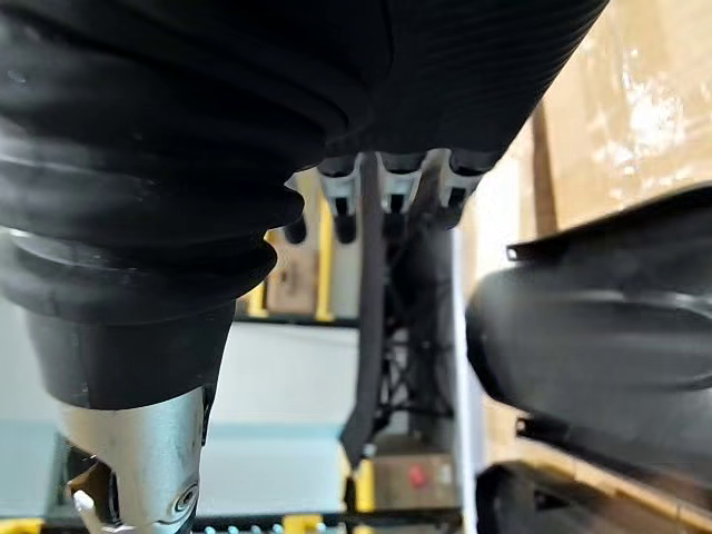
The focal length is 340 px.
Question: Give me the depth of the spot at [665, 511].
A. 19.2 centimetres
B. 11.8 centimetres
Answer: A

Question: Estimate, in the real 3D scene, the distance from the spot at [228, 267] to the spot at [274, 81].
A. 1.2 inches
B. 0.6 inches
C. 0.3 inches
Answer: A

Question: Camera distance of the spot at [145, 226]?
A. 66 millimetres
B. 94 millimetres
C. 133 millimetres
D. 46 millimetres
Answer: D

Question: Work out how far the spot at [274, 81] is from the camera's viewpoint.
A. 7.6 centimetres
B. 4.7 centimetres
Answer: B

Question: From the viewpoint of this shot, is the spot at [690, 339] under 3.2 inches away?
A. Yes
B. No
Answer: B

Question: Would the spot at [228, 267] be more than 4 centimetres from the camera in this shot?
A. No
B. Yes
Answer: B

